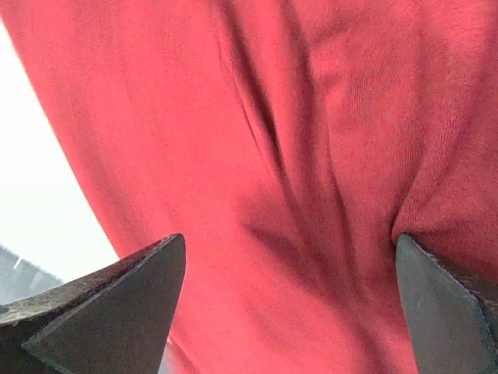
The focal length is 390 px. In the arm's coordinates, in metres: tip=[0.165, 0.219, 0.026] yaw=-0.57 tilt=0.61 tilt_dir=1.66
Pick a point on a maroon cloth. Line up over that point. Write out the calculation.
Maroon cloth: at (293, 116)
Spot straight below the gripper: (299, 232)
Error right in the picture ≈ -0.001 m
Error up in the picture ≈ 0.048 m
Picture right, in the arm's axes = (cos(yaw), sin(yaw)) = (cos(-0.57), sin(-0.57)) = (0.842, -0.540)
Picture up, in the arm's axes = (-sin(yaw), cos(yaw)) = (0.540, 0.842)
Move = error right * picture right + error up * picture up = -0.001 * (0.842, -0.540) + 0.048 * (0.540, 0.842) = (0.025, 0.041) m
New position = tip + move = (0.165, 0.219) + (0.025, 0.041) = (0.190, 0.260) m
Length of the move = sqrt(0.025^2 + 0.041^2) = 0.048 m
Lined up before the move (within 0.02 m)? 0.048 >= 0.02, so no
